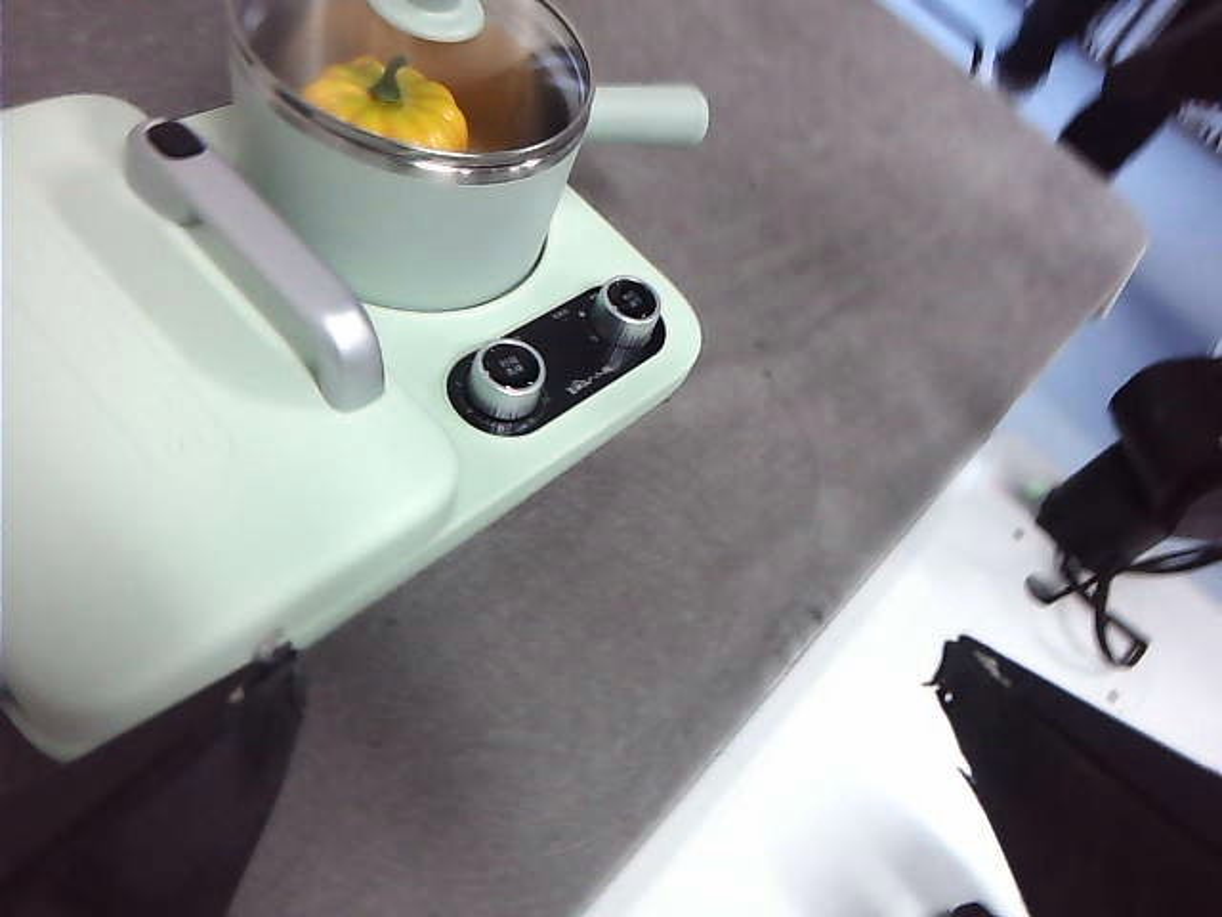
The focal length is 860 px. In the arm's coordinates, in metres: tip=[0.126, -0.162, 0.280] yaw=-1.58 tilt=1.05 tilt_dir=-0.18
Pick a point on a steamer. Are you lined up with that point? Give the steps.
Steamer: at (411, 230)
Going straight down, the gripper lands: below the image
Error right in the image ≈ -0.055 m
Error up in the image ≈ 0.251 m
Image right, in the arm's axes = (cos(yaw), sin(yaw)) = (cos(-1.58), sin(-1.58)) = (-0.009, -1.000)
Image up, in the arm's axes = (-sin(yaw), cos(yaw)) = (1.000, -0.009)
Move = error right * image right + error up * image up = -0.055 * (-0.009, -1.000) + 0.251 * (1.000, -0.009) = (0.251, 0.053) m
Goal = tip + move = (0.126, -0.162) + (0.251, 0.053) = (0.377, -0.109) m
Length of the move = sqrt(0.251^2 + 0.053^2) = 0.257 m
Lined up (within 0.02 m)? 0.257 >= 0.02, so no
